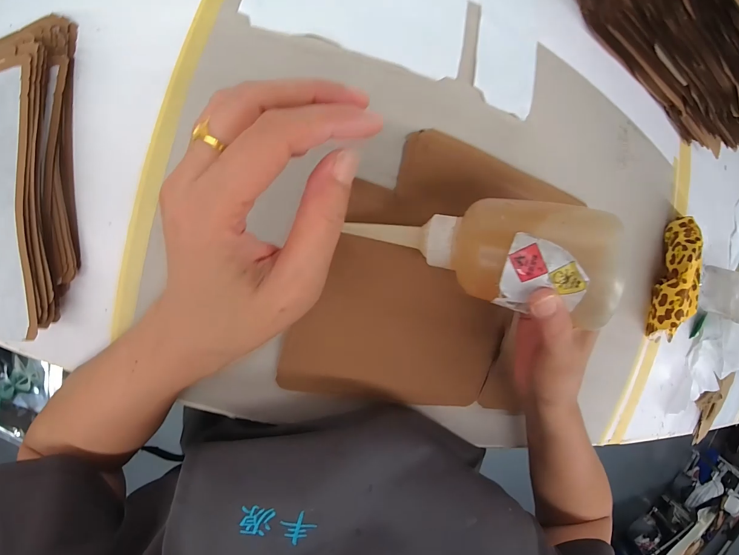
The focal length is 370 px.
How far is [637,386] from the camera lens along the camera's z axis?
0.395 metres

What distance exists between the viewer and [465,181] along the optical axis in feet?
0.846

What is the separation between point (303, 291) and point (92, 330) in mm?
180

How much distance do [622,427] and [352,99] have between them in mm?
529

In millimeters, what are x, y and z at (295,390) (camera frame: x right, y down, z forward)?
(-50, 79, 248)

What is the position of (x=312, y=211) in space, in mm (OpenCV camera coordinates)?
(-20, -24, 134)

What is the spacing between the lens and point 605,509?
264 millimetres

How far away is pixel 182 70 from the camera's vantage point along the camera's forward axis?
0.192 m

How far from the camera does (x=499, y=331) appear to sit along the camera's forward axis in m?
0.295

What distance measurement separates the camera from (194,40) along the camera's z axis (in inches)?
7.49

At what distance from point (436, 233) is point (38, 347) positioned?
0.290 m

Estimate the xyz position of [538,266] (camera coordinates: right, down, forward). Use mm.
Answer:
(84, -6, 170)

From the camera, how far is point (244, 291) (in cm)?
13.2

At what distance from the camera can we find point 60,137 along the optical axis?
6.69 inches

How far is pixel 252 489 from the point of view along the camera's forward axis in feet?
0.538
